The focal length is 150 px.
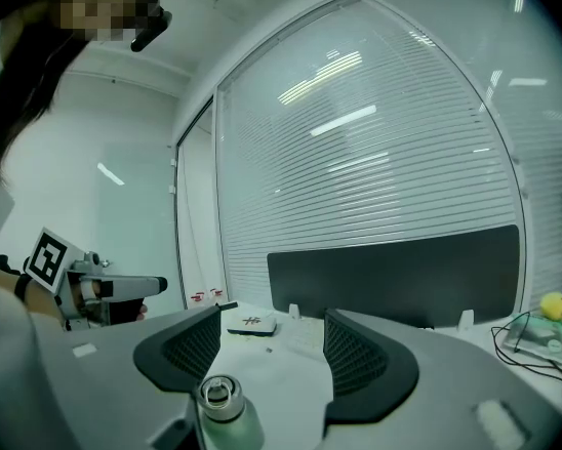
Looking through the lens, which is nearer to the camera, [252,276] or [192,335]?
[192,335]

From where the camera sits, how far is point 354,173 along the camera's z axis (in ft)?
1.490

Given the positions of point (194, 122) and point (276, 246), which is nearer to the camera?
point (276, 246)

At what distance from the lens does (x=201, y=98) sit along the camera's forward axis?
1.130 m

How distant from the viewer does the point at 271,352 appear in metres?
0.338

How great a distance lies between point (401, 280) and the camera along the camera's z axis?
0.333 meters

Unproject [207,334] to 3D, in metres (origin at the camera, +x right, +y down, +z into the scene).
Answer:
(-0.040, 0.061, 0.069)

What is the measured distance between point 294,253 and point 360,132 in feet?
1.509

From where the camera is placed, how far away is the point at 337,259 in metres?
0.439

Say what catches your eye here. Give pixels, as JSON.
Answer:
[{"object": "bottle", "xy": [225, 420]}]

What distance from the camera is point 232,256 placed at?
0.806 m

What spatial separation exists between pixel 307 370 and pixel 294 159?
661mm

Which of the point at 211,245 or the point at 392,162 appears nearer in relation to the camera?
the point at 392,162

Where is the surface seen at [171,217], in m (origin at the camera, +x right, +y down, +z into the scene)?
(-1.165, -0.089, 1.435)

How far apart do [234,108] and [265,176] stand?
25.03 inches

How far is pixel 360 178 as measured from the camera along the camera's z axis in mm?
442

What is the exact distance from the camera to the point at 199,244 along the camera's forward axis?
1.673 meters

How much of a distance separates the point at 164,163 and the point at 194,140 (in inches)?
20.07
